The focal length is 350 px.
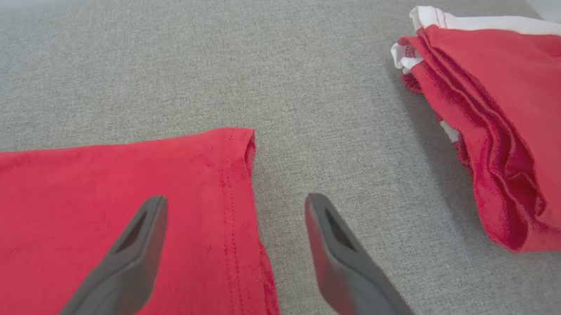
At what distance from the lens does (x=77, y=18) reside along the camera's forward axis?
0.290 meters

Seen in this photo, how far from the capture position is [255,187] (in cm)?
19.9

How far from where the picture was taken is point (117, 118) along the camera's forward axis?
0.729 feet

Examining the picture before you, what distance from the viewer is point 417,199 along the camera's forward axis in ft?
0.662

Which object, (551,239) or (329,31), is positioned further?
(329,31)

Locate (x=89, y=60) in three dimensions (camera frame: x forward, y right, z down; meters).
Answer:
(0.255, -0.144, -0.074)

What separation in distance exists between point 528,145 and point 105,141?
0.223 meters

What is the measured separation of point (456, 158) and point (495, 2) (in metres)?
0.181

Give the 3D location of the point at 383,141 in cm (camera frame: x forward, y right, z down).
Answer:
(22.2, 6.2, -1.0)

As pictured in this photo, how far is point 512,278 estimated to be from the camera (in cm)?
18.3

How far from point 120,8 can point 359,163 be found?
24.1cm

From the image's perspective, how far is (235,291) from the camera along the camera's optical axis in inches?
6.18

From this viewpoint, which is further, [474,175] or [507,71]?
[507,71]

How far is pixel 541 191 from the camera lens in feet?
0.493

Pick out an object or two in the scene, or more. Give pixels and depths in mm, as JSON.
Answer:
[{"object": "garment", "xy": [8, 232], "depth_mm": 173}]

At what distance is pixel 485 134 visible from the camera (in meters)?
0.177

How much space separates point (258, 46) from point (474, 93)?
14.7cm

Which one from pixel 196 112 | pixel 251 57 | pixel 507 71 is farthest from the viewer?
pixel 251 57
